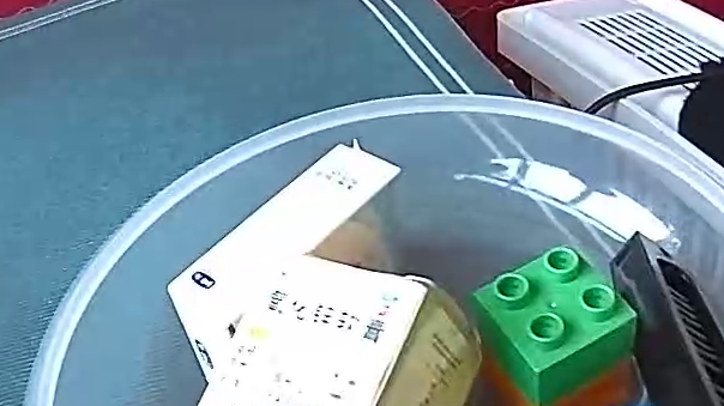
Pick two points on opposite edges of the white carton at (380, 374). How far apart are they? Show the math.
Real size ≈ 5.7 cm
Opposite edges: (234, 344), (468, 392)
Size in the image = sqrt((468 - 234)^2 + (392 - 344)^2) = 239 px
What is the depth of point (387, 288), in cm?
16.5
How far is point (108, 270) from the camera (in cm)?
23.1
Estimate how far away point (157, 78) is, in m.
0.412
